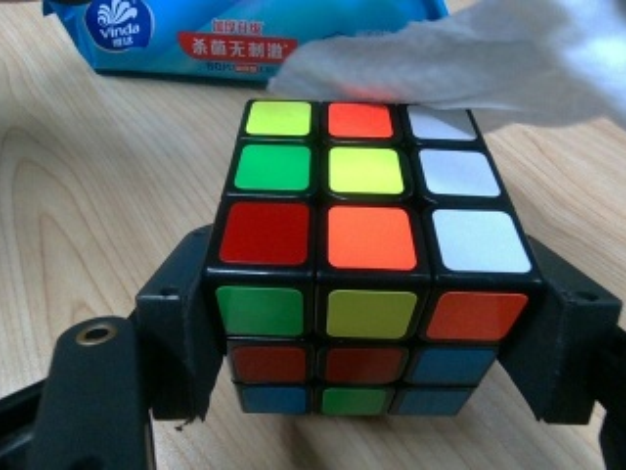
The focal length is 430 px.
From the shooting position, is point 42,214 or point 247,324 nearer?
point 247,324

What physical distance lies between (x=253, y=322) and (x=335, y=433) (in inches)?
2.52

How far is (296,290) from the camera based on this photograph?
0.072m

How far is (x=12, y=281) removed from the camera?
0.149m

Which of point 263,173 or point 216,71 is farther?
point 216,71

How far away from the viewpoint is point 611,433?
67mm

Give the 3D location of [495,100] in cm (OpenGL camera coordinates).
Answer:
(3.9, 2.9, -9.1)

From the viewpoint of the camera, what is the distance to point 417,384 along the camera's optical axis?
0.303 feet

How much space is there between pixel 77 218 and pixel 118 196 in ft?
0.060

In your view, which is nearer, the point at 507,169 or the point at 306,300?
the point at 306,300

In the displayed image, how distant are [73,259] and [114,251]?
0.048ft

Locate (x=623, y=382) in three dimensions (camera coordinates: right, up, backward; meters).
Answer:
(0.047, -0.023, -0.065)

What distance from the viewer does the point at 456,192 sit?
84mm

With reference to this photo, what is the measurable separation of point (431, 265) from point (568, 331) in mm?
24

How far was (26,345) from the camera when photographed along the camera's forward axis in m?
0.134

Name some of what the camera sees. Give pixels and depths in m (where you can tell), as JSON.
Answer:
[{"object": "wipe", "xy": [525, 59]}, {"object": "puzzle cube", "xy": [364, 265], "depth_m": 0.072}]

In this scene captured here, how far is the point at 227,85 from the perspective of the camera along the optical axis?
0.790 feet

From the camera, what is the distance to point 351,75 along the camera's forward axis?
10.1cm
